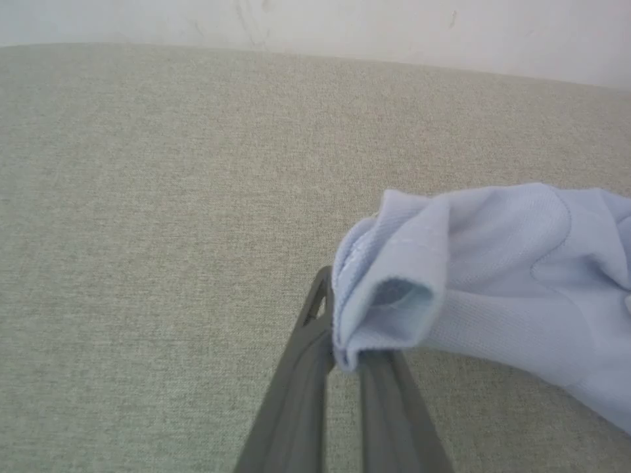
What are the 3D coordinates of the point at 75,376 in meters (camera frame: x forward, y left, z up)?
(0.150, 0.107, -0.062)

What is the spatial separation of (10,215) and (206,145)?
11.8cm

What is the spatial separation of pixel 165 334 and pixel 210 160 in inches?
4.52

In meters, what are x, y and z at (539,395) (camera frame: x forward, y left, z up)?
(0.140, -0.110, -0.078)

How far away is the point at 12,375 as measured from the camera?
0.15 meters

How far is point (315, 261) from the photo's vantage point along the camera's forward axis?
17.8 cm

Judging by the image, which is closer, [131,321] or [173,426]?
[173,426]

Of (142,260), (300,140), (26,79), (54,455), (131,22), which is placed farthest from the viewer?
(131,22)

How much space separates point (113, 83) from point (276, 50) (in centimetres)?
24.1

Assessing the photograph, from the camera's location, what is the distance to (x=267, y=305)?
16.5 centimetres

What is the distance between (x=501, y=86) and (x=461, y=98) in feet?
0.19

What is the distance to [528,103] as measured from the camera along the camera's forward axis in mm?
274

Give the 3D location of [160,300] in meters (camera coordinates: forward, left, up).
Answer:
(0.167, 0.076, -0.032)

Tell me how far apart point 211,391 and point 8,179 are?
194mm

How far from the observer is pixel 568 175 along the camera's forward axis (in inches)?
8.51

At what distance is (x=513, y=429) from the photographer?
0.13m

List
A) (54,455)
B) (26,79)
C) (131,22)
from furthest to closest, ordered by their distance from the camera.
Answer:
(131,22)
(26,79)
(54,455)

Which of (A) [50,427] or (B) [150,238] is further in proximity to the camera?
(B) [150,238]

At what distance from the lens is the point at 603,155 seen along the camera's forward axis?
0.764 ft

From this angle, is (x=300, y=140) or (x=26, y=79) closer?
(x=300, y=140)

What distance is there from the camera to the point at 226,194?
20.5cm

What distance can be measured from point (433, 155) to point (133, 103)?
0.744 ft

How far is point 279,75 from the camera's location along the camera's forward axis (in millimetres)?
289
